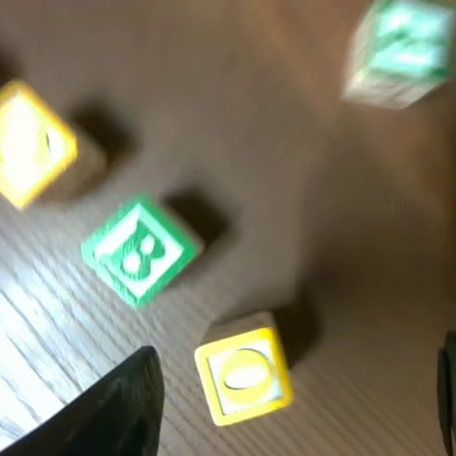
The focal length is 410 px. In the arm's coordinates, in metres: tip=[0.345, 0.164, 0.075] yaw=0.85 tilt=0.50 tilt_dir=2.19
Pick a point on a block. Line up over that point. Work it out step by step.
Block: at (240, 359)
Spot straight below the gripper: (272, 332)
Offset right in the image: about -0.011 m
Offset up in the image: about -0.010 m
Image right, in the arm's axes = (cos(yaw), sin(yaw)) = (cos(0.85), sin(0.85)) = (0.660, 0.751)
Image up, in the arm's axes = (-sin(yaw), cos(yaw)) = (-0.751, 0.660)
Move = offset right * image right + offset up * image up = -0.011 * (0.660, 0.751) + (-0.010) * (-0.751, 0.660) = (0.000, -0.015) m
New position = tip + move = (0.345, 0.164) + (0.000, -0.015) = (0.345, 0.149) m
Distance to move = sqrt(0.000^2 + (-0.015)^2) = 0.015 m
Already lined up (within 0.02 m)? 0.015 < 0.02, so yes
